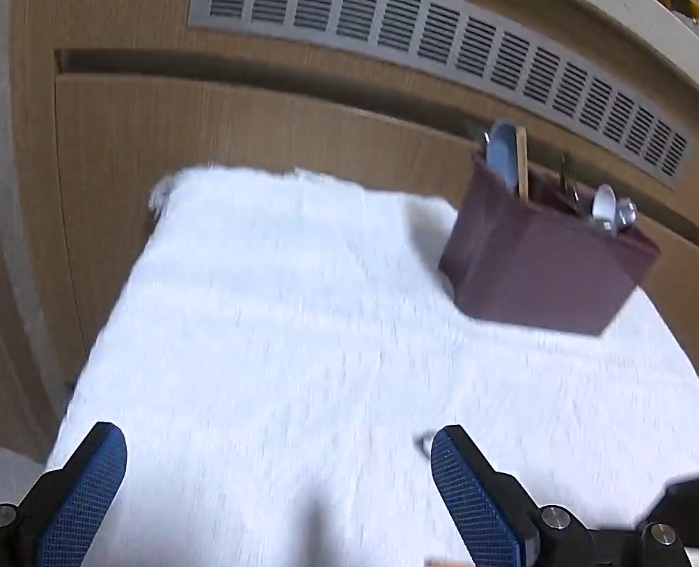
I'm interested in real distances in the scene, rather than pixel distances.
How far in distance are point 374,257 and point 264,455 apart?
0.18m

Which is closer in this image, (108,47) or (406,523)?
(406,523)

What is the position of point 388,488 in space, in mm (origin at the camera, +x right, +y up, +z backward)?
(21, -95, -184)

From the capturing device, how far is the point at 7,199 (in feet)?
1.05

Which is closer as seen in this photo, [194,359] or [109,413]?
[109,413]

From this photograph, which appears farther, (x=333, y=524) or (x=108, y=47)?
(x=108, y=47)

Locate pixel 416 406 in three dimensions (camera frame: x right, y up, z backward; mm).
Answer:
(38, -66, -226)

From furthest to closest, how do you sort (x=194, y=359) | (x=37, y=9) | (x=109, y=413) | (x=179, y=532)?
(x=37, y=9) > (x=194, y=359) > (x=109, y=413) > (x=179, y=532)

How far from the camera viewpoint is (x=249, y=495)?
0.16 m

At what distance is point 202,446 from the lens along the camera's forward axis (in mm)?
172

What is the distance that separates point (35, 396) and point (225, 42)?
1.637ft

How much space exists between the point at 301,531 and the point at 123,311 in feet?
0.51

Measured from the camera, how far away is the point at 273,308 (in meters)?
0.25

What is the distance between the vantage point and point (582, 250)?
10.29 inches

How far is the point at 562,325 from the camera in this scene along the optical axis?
0.31 metres

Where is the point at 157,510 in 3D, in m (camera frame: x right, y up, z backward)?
(-0.075, -0.093, -0.143)

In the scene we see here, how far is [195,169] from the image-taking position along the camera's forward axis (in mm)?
360

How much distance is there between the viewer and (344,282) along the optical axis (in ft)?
0.94

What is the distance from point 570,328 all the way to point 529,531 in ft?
0.93

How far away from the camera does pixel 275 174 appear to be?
14.90 inches

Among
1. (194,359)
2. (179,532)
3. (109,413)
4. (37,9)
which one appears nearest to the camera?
(179,532)

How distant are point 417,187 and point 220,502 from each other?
33.1 centimetres

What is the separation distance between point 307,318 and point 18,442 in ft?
1.92
